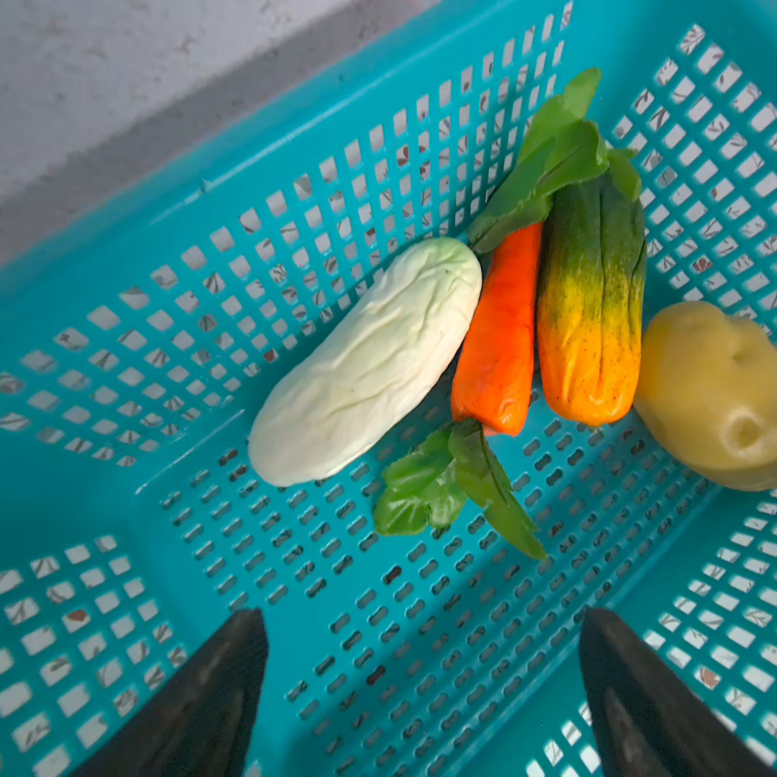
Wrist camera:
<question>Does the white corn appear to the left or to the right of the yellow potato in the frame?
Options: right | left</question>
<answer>left</answer>
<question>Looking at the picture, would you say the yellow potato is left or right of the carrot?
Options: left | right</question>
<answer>right</answer>
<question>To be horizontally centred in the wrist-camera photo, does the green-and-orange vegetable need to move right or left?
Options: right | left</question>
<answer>left</answer>
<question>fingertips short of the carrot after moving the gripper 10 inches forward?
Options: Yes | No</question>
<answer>No</answer>
